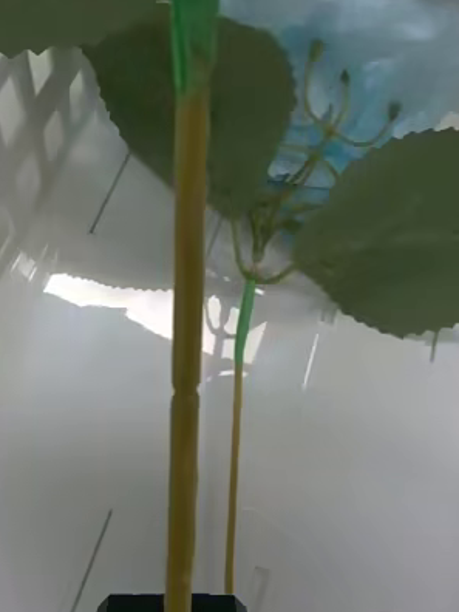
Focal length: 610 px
[request] What's the depth of the surface at column 95, row 452 in this frame? Give it in cm.
[reply] approximately 22.3cm
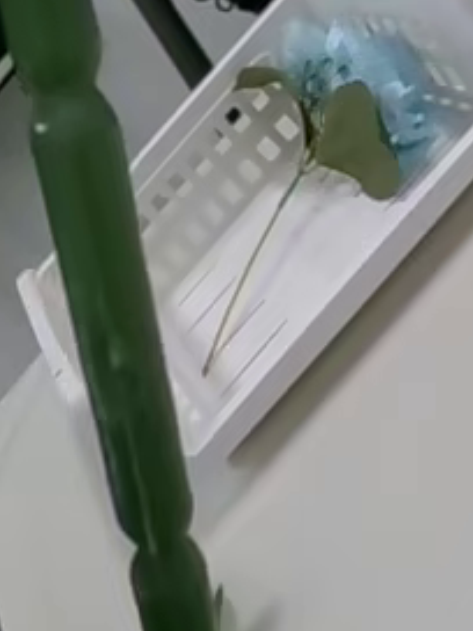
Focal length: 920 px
[request] What's the depth of the blue flower at pixel column 367, row 75 in this frame? Give it in cm.
[reply] approximately 65.4cm
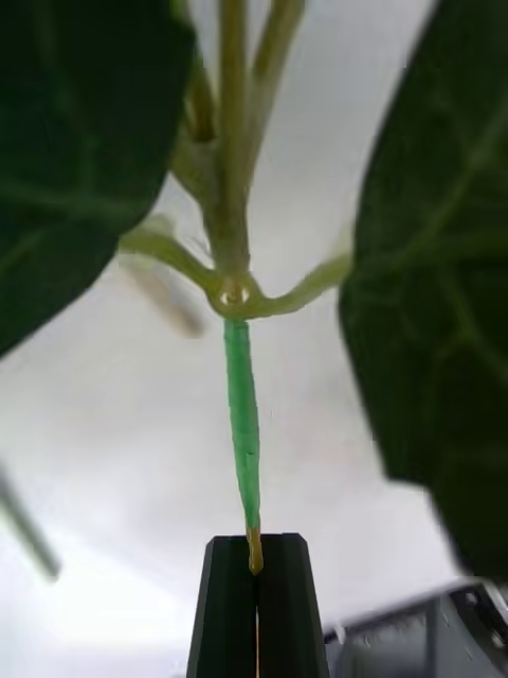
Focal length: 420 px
[request] What's the depth of the surface at column 71, row 572 in this frame? Give it in cm.
[reply] approximately 25.8cm
